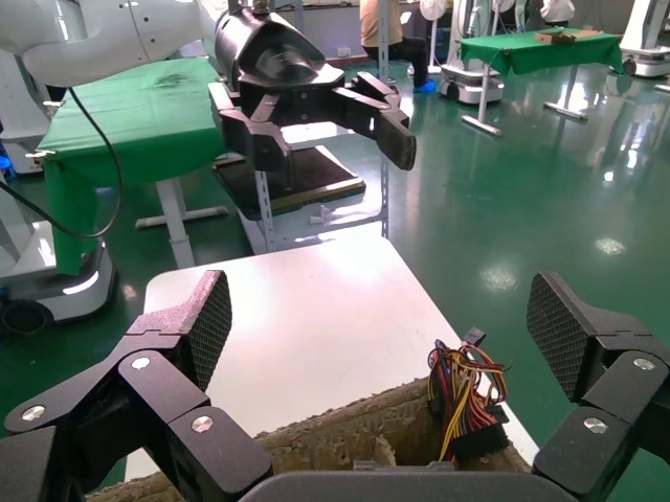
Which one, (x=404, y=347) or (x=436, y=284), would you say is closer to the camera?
(x=404, y=347)

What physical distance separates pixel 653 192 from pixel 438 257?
154.0 cm

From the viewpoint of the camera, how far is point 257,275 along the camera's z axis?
41.07 inches

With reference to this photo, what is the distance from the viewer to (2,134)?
2.867 metres

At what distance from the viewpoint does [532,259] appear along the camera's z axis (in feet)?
7.102

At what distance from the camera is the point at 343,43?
5.157m

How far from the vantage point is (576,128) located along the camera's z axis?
365.5 centimetres

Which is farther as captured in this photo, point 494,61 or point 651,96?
point 651,96

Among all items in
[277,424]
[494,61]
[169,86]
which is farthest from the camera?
[494,61]

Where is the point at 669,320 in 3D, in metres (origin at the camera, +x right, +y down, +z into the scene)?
(1.351, 0.281, 1.786)

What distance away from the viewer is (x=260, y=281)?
1.023 metres

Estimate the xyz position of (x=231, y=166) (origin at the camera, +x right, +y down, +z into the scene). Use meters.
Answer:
(-0.469, -0.384, 2.104)

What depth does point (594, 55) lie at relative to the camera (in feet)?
11.249

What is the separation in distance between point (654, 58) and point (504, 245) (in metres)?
4.101

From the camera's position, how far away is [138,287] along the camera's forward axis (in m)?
2.050

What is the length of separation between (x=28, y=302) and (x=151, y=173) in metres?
0.831

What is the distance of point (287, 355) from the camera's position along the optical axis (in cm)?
83.4

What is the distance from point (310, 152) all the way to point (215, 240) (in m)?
0.666

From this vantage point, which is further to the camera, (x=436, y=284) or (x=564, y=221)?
(x=564, y=221)

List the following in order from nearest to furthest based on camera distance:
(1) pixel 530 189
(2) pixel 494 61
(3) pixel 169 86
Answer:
1. (3) pixel 169 86
2. (1) pixel 530 189
3. (2) pixel 494 61

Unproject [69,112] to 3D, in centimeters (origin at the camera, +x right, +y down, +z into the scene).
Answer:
(-87.3, -45.7, 152.5)

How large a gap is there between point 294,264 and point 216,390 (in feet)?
1.246

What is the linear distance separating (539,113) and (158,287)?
3917 millimetres
